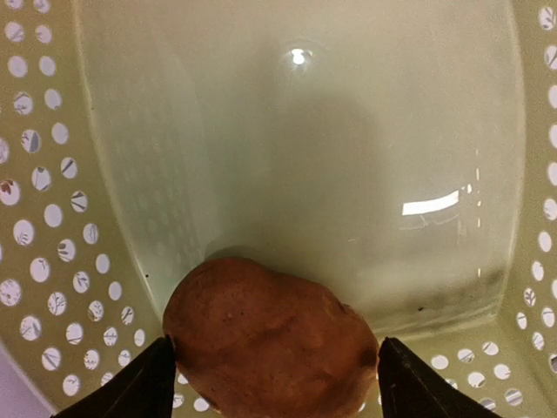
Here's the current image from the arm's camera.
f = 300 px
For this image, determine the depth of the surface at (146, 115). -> 11 centimetres.
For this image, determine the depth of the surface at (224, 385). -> 9 centimetres.
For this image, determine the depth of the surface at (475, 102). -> 9 centimetres.
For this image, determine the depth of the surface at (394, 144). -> 11 centimetres.
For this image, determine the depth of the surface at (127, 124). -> 11 centimetres.
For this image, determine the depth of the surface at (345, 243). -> 12 centimetres.
